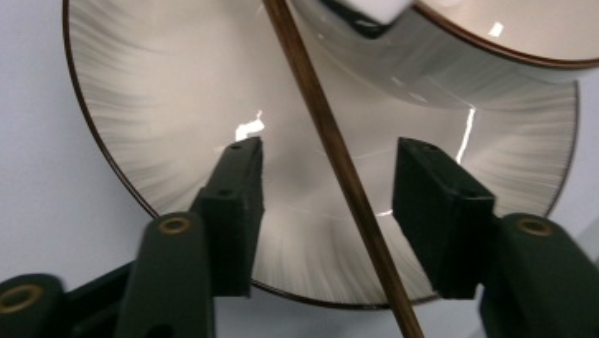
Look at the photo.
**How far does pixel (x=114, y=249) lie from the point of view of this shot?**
114 millimeters.

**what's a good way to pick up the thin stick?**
close the jaws gently around its middle and lift it straight up so it doesn't scrape the dish underneath.

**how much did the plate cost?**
i can't tell what the plate cost just from a photo.

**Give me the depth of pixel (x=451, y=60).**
79 millimeters.

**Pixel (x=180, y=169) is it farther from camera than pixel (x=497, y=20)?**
No.

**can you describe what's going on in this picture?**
a thin brown stick lies diagonally over a shiny, pale plate with a dark rim, and part of another rimmed dish shows at the top right. black gripper fingers reach in from both sides, with the stick between them. everything is set against a pale surface.

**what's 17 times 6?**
it's 102

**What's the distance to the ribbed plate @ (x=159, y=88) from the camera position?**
119 millimeters.

